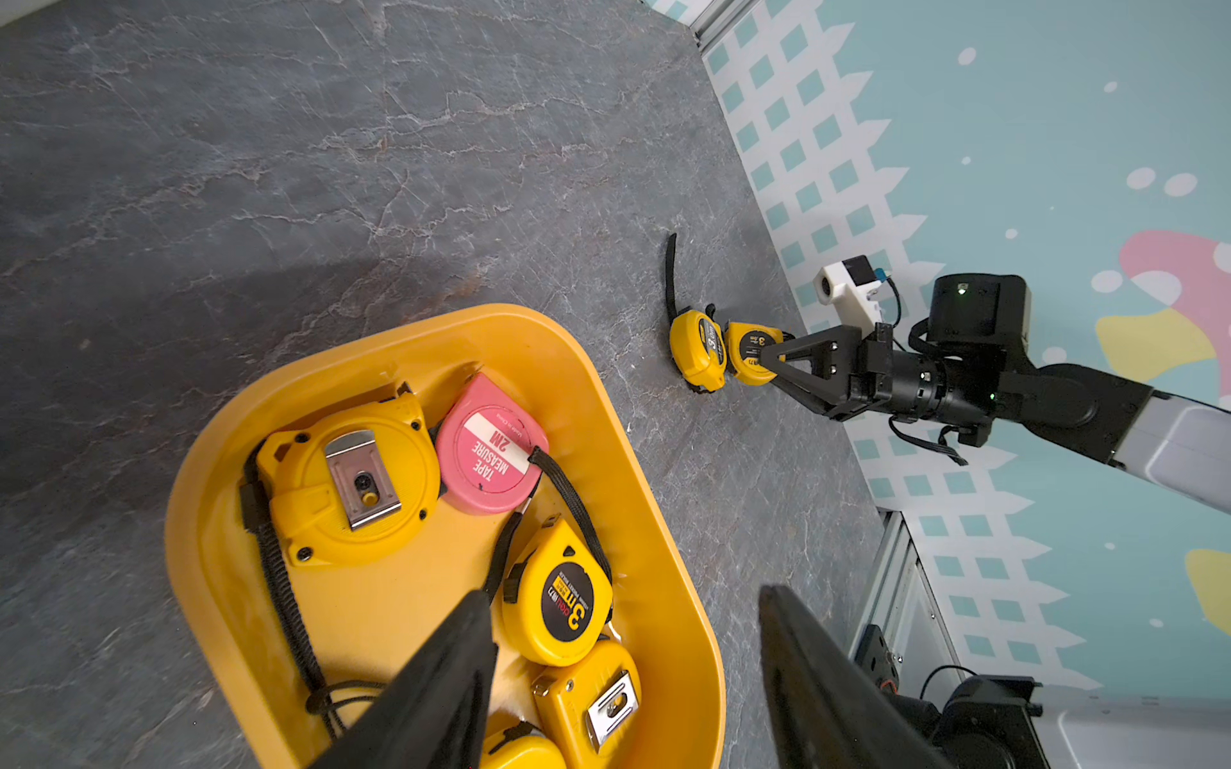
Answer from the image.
- check: width of the pink tape measure < 1in? Return a boolean.
= false
